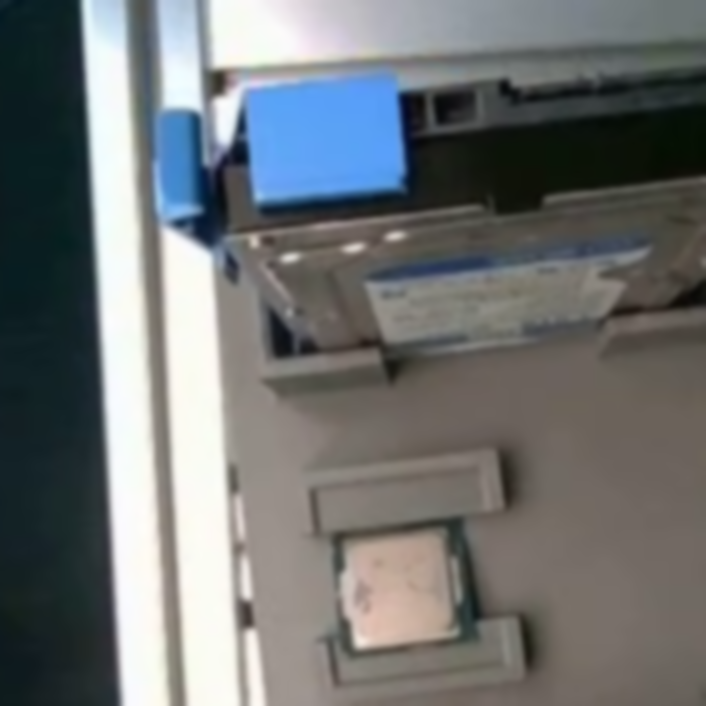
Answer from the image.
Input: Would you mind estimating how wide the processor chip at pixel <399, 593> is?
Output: 3.8 cm
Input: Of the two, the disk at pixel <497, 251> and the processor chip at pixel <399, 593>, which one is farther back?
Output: the processor chip
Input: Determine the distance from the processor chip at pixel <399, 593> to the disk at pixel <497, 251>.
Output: 13.5 cm
